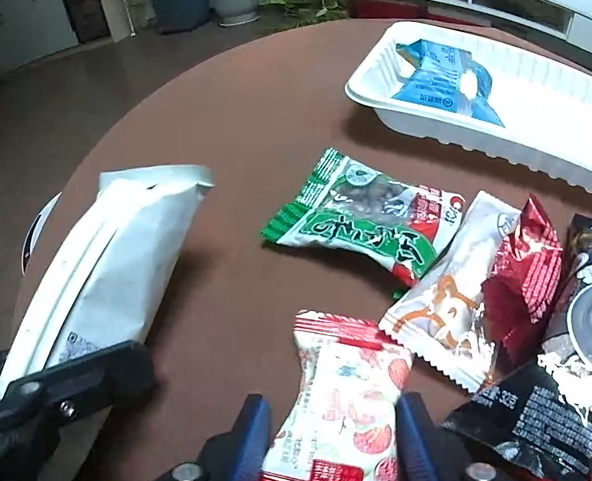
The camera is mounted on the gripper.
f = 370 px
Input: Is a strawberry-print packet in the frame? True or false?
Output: true
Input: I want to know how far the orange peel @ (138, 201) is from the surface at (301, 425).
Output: not in this picture
